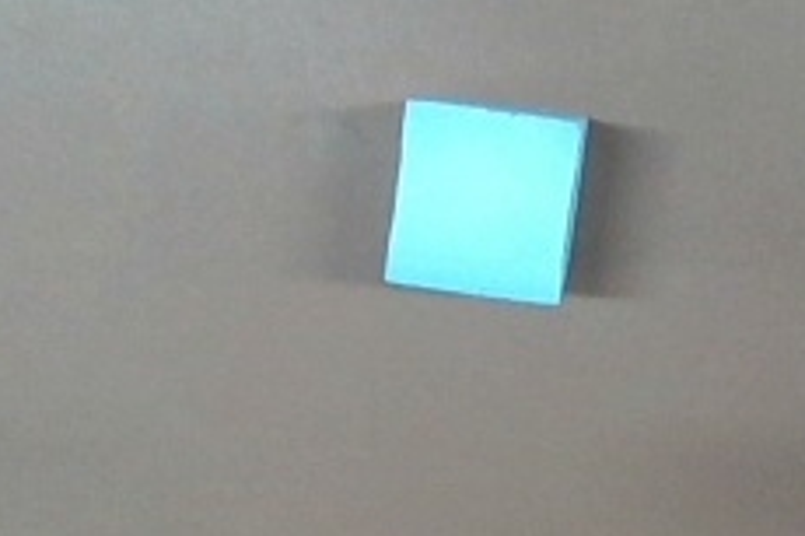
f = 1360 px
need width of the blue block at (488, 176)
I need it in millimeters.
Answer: 58 millimeters
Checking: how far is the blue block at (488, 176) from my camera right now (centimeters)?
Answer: 44.4 centimeters
